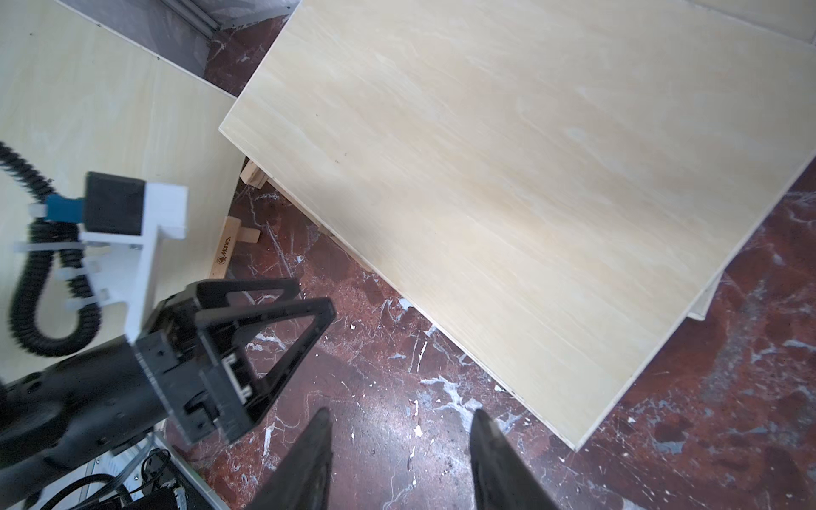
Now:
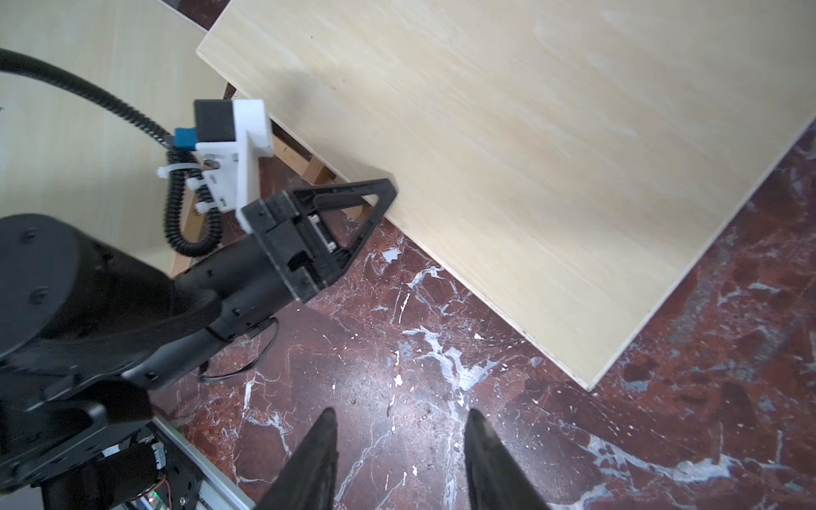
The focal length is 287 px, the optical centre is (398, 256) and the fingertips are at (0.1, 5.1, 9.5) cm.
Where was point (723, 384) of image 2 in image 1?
[765, 449]
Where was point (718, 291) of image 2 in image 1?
[750, 347]
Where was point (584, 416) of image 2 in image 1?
[615, 478]
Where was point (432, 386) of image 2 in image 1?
[453, 439]
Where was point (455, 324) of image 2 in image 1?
[474, 374]
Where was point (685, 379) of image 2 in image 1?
[723, 442]
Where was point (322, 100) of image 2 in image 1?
[327, 172]
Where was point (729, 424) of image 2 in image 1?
[776, 494]
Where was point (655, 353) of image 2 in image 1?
[687, 412]
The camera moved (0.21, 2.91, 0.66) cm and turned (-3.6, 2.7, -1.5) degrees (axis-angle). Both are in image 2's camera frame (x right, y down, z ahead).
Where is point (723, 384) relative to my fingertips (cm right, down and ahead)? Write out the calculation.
Match in image 1: (765, 449)
Lens distortion: small, but non-square pixels can throw off triangulation
Depth ≈ 20.4 cm
Right of the camera ≈ 23.2 cm
Down from the camera ≈ 8.5 cm
Offset = (right, down, depth) − fingertips = (23.2, 8.5, 20.4) − (0.1, 5.1, 9.5) = (23.1, 3.4, 10.9) cm
Would the fingertips close on that exact spot? no
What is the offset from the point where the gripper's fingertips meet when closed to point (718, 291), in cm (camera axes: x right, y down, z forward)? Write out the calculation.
Match in image 1: (750, 347)
Lens distortion: small, but non-square pixels can throw off triangulation
Depth ≈ 20.8 cm
Right of the camera ≈ 23.3 cm
Down from the camera ≈ 2.4 cm
Offset = (right, down, depth) − fingertips = (23.3, 2.4, 20.8) − (0.1, 5.1, 9.5) = (23.2, -2.7, 11.3) cm
Would the fingertips close on that exact spot? no
